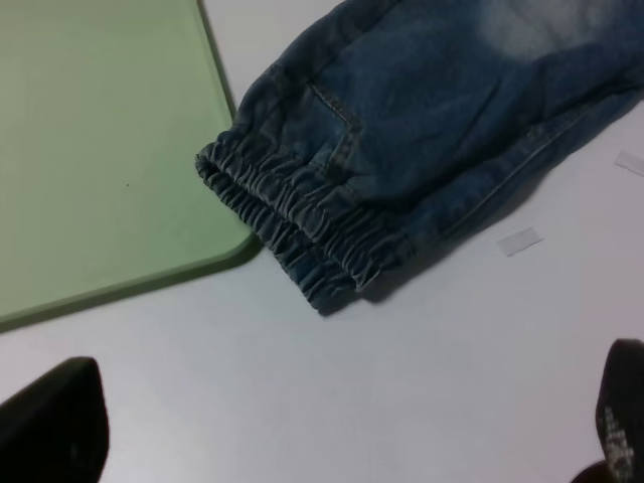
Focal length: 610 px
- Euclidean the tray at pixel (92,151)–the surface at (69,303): 124 mm
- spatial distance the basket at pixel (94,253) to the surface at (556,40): not visible
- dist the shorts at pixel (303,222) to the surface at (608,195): 212 mm
